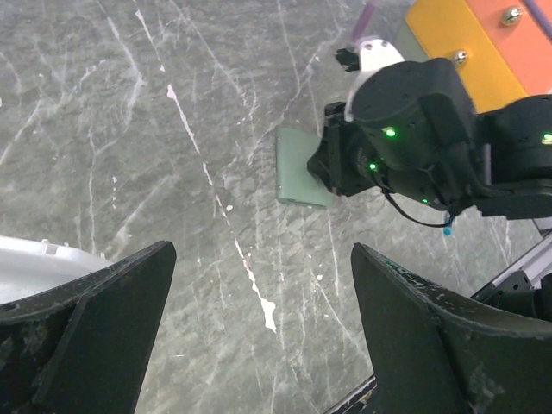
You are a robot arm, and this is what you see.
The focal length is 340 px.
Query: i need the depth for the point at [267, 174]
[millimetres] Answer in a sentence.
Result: The estimated depth of the point at [267, 174] from the camera is 442 mm.
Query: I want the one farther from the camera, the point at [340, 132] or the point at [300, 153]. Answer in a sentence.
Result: As for the point at [340, 132] and the point at [300, 153], the farther away is the point at [300, 153].
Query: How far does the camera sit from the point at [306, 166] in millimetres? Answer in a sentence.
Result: From the lens, the point at [306, 166] is about 472 mm away.
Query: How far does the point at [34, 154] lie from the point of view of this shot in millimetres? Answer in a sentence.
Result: The camera is separated from the point at [34, 154] by 336 mm.
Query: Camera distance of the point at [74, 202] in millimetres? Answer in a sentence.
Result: The point at [74, 202] is at a depth of 337 mm.
